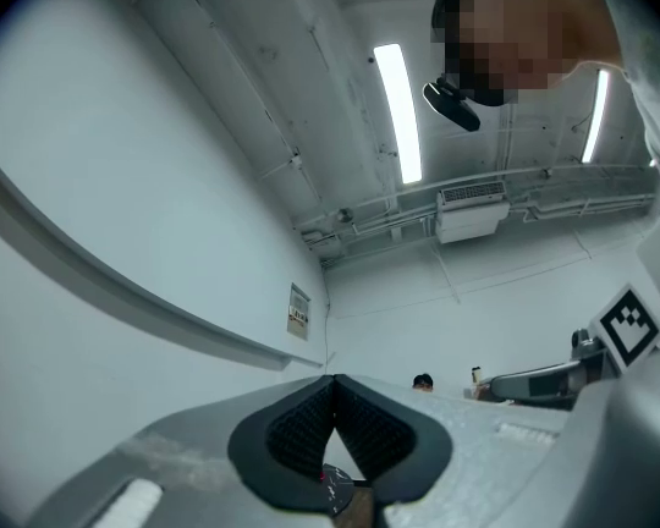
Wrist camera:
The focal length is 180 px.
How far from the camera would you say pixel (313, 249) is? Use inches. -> It's roughly 107.9 inches from the lens.
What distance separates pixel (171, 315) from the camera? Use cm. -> It's about 81.1 centimeters away.
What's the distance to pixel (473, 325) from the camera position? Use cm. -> The camera is 174.1 centimeters from pixel (473, 325).
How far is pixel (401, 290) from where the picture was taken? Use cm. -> Close to 235.8 centimeters.
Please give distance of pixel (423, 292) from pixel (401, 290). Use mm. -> ~290 millimeters
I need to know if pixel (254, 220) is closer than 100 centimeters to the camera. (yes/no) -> No
